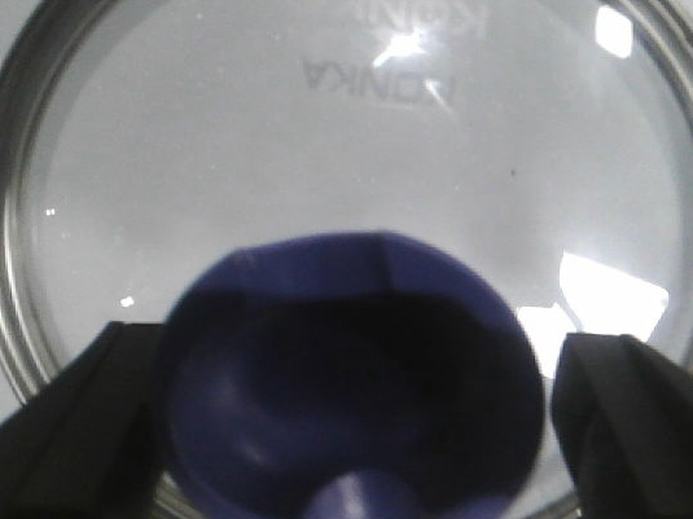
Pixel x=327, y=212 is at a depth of 15 centimetres.
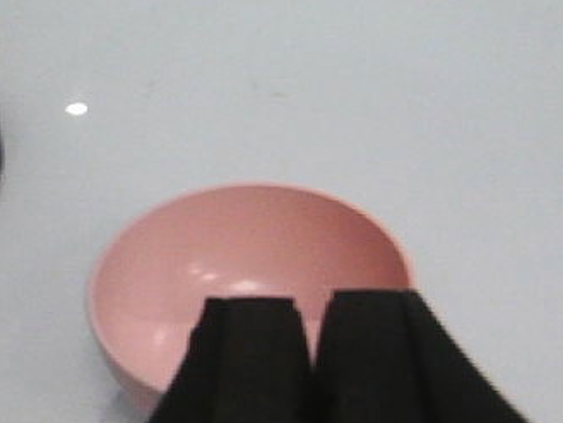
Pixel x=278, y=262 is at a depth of 41 centimetres.
